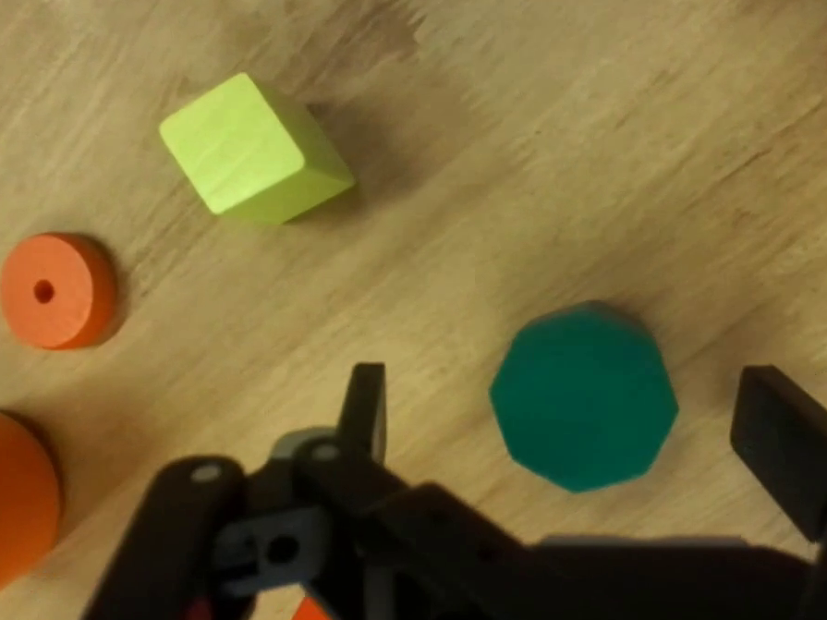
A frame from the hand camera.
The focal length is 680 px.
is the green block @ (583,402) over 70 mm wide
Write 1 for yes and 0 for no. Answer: 0
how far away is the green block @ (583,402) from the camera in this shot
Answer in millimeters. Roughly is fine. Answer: The green block @ (583,402) sits 140 mm from the camera.
